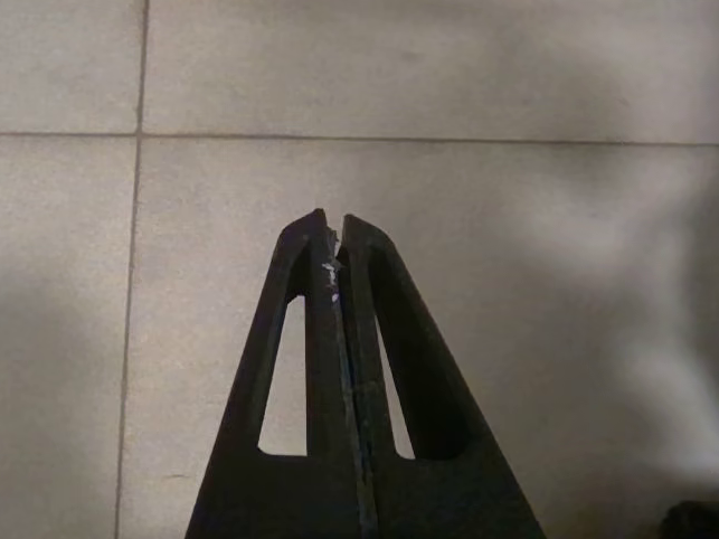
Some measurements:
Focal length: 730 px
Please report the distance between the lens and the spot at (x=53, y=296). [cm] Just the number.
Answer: 63.5
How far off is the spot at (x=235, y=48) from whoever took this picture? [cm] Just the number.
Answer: 68.3
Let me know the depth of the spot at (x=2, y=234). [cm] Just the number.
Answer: 63.8
